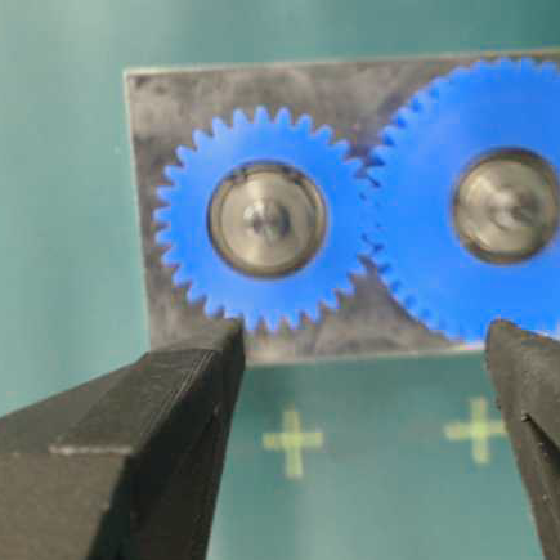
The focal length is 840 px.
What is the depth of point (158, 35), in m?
0.291
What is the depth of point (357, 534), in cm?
32.4
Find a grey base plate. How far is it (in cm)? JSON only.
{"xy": [157, 104], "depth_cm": 27.0}
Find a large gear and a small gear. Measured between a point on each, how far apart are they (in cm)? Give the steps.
Large gear: pixel (505, 207), depth: about 23.3 cm
Small gear: pixel (265, 219), depth: about 22.5 cm
Gap in the image plane: about 6.6 cm
Depth gap = 23.3 - 22.5 = 0.8 cm
Total distance = sqrt(gap in the image plane^2 + depth gap^2) = sqrt(6.6^2 + 0.8^2) = 6.6 cm
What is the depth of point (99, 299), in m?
0.305
